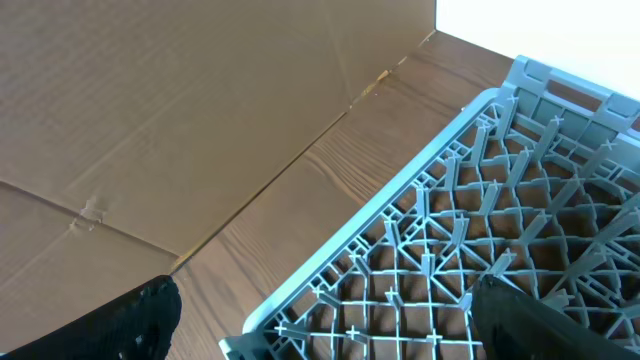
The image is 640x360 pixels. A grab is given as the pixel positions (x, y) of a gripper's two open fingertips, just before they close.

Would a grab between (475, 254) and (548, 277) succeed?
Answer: Yes

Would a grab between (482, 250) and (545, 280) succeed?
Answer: Yes

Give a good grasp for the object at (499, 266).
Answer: [[483, 254], [540, 280]]

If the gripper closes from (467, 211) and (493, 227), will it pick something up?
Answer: No

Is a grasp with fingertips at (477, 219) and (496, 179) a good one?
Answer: Yes

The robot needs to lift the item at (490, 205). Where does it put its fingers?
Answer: [[475, 196], [503, 207]]

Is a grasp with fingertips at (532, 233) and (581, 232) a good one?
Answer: No

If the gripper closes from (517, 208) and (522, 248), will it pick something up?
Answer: No

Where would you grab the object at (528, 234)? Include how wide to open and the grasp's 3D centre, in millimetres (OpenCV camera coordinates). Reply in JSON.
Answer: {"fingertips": [[534, 209], [543, 249]], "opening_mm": 51, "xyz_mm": [256, 57, 381]}

